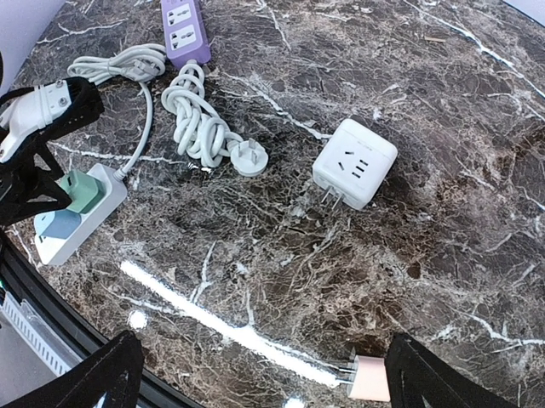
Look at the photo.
[request] If the gripper drifted off the plug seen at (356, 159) and ended up over the purple power strip seen at (186, 40), which way did it drift, left or right?
[reply] left
[request] If a robot told to pick up whichever of the purple power strip seen at (186, 40) or the white power strip seen at (55, 251) is on the right grabbed the wrong one, which did it grab?
[reply] the white power strip
[request] Is the white power strip seen at (55, 251)'s center x pixel coordinate greater than the plug's?
[reply] no
[request] Plotting raw top-origin pixel (x, y) centers on a standard y-up chart, which point sits nearer the chart's top, the plug or the white power strip seen at (55, 251)?
[reply] the white power strip
